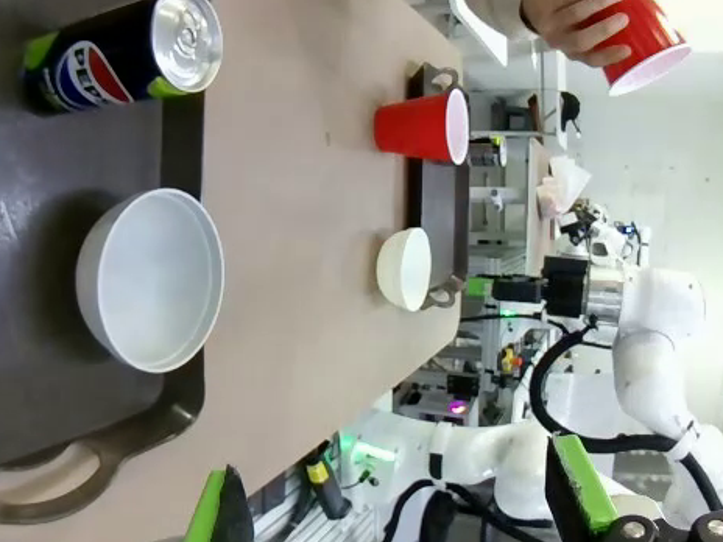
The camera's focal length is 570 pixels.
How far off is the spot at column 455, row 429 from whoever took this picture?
It's roughly 103cm from the lens.
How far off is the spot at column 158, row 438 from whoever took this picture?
It's roughly 37cm from the lens.
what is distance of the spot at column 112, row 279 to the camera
Roughly 35cm.
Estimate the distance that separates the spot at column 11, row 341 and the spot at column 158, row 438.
I get 13cm.
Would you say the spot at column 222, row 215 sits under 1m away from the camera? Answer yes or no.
yes
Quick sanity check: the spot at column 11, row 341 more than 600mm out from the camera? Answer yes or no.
no
